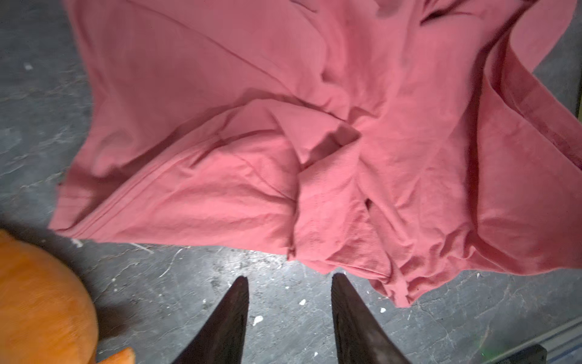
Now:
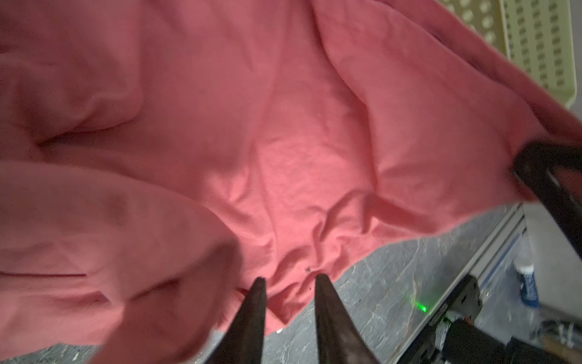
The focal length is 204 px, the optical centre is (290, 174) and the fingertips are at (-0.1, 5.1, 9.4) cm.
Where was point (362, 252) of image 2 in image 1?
[457, 270]
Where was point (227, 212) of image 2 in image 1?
[391, 212]
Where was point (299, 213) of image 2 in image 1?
[426, 230]
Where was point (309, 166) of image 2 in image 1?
[444, 196]
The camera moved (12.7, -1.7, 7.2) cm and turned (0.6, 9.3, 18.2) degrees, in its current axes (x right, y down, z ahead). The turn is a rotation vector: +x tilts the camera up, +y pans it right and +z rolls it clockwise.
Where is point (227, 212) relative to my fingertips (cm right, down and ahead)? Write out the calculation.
In image 1: (391, 212)
Lens distortion: small
Without the rotation = (391, 212) rotated by (-0.6, -9.3, -18.2) degrees = (360, 185)
Shift in x = 360 - 227 = 133 px
Pixels from centre = 360 - 290 = 70 px
Depth = (focal length * move right - pixels from centre * move ahead) / shift = (204 * 12.7 - 70 * 7.2) / 133 = (2590.8 - 504) / 133 = 2086.8 / 133 = 15.7 cm
Right of the camera ~ -4.9 cm
Down from the camera ~ 2.7 cm
From the fingertips = (right, down, depth) - fingertips = (-4.9, 2.7, 15.7) - (-0.1, 5.1, 9.4) = (-4.8, -2.4, 6.3) cm
Would closing now pinch that exact spot? no
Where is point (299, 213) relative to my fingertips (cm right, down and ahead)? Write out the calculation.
In image 1: (426, 230)
Lens distortion: small
Without the rotation = (426, 230) rotated by (-0.6, -9.3, -18.2) degrees = (393, 191)
Shift in x = 393 - 299 = 94 px
Pixels from centre = 393 - 290 = 103 px
Depth = (focal length * move right - pixels from centre * move ahead) / shift = (204 * 12.7 - 103 * 7.2) / 94 = (2590.8 - 741.6) / 94 = 1849.2 / 94 = 19.7 cm
Right of the camera ~ 0.8 cm
Down from the camera ~ 3.5 cm
From the fingertips = (right, down, depth) - fingertips = (0.8, 3.5, 19.7) - (-0.1, 5.1, 9.4) = (0.9, -1.6, 10.3) cm
Would closing now pinch that exact spot? no
